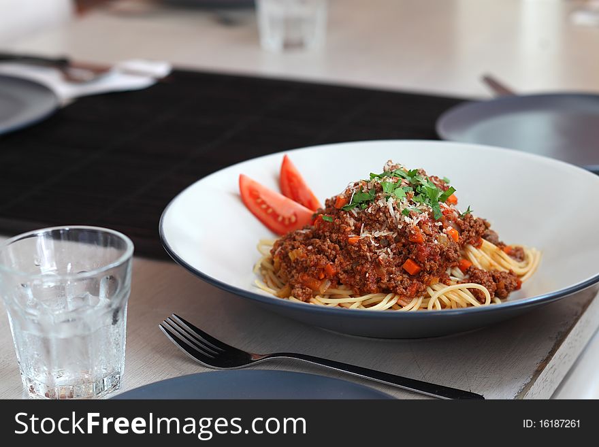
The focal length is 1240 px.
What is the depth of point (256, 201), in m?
0.803
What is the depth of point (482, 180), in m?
0.825
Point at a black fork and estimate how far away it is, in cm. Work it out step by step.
Position in the image: (240, 360)
Endpoints: (164, 333), (482, 398)
Apparent span = √((482 - 164)² + (398 - 333)²) = 325 px
True span ≈ 18.0 cm
Depth = focal length · true span / apparent span = 1240 · 18.0 / 325 = 68.7 cm
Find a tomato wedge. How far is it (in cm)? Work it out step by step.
Position in the image: (273, 207)
Endpoints: (239, 186), (304, 225)
Apparent span = √((304 - 239)² + (225 - 186)²) = 76 px
True span ≈ 5.0 cm
Depth = focal length · true span / apparent span = 1240 · 5.0 / 76 = 81.6 cm
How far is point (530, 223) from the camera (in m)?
0.793
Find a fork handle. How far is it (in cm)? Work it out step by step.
Position in the image: (382, 377)
Endpoints: (262, 358), (482, 397)
Apparent span = √((482 - 262)² + (397 - 358)²) = 223 px
True span ≈ 11.8 cm
Depth = focal length · true span / apparent span = 1240 · 11.8 / 223 = 65.6 cm
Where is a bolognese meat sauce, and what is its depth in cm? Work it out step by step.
Position in the image: (387, 240)
Endpoints: (273, 248), (520, 248)
Apparent span = 520 - 273 = 247 px
True span ≈ 14.5 cm
Depth = focal length · true span / apparent span = 1240 · 14.5 / 247 = 72.8 cm
